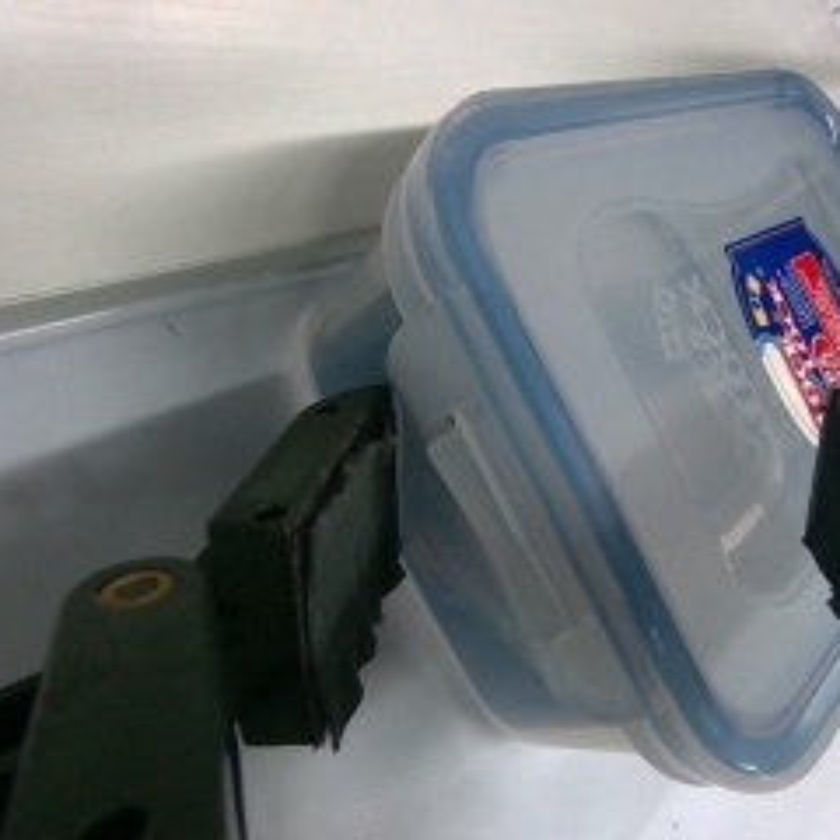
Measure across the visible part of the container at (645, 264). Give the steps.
Real span ≈ 9.5 cm
Edges: (644, 86), (723, 785)
Span in the image = √((723 − 644)² + (785 − 86)²) = 703 px
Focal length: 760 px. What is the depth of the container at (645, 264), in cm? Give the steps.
Distance = focal length × real span ÷ span in the image = 760 × 9.5 ÷ 703 = 10.3 cm
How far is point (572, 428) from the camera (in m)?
0.08
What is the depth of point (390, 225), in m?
0.09
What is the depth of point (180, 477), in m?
0.10
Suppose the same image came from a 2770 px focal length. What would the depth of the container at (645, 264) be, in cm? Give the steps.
Distance = focal length × real span ÷ span in the image = 2770 × 9.5 ÷ 703 = 37.4 cm
